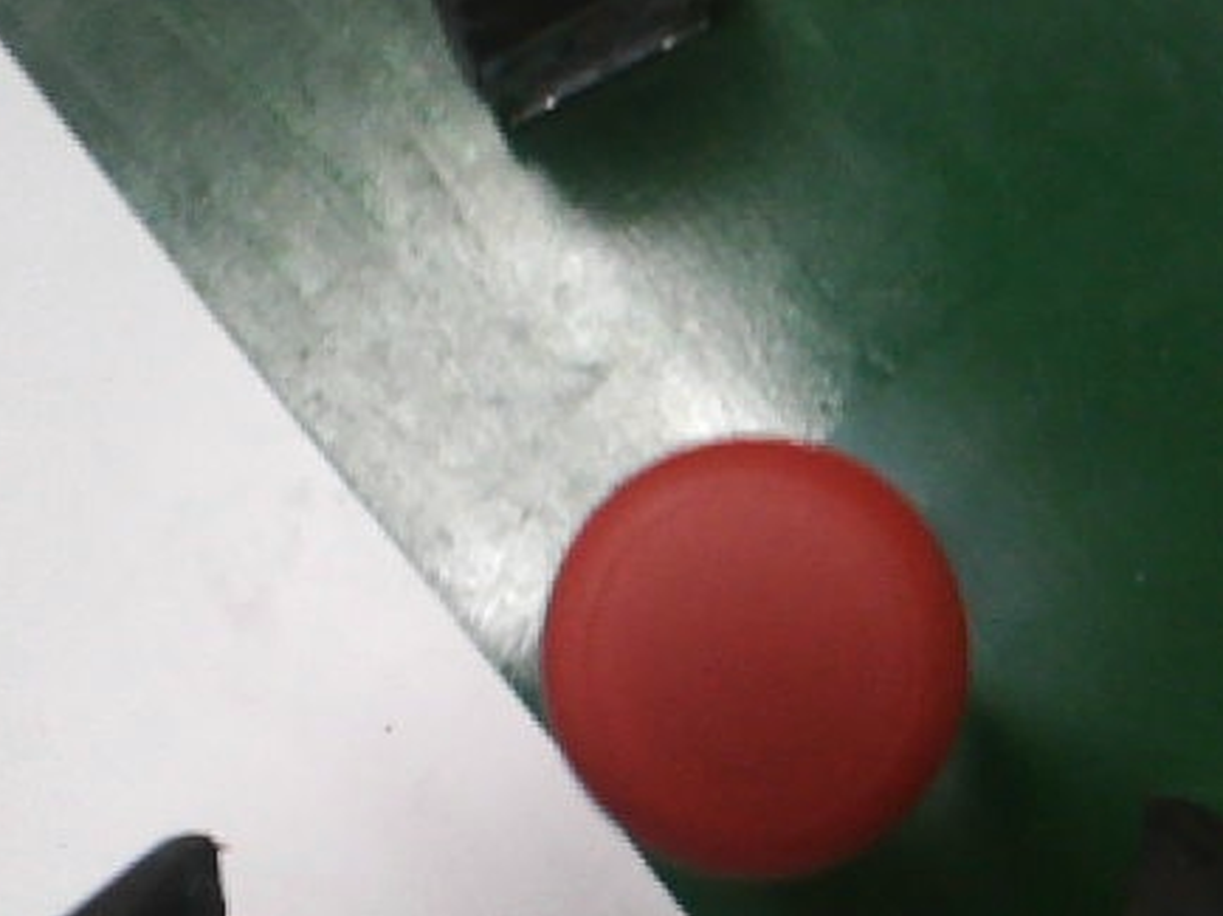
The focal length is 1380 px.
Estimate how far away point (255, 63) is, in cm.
20.2
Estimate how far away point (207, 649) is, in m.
0.267
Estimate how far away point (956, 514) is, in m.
0.192
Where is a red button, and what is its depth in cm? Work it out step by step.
Location: (753, 624)
Edge pixels: (755, 441), (755, 875)
Apparent size = 875 - 441 = 434 px
Actual size: about 2.9 cm
Distance from the camera = focal length * actual size / apparent size = 1380 * 2.9 / 434 = 9.2 cm
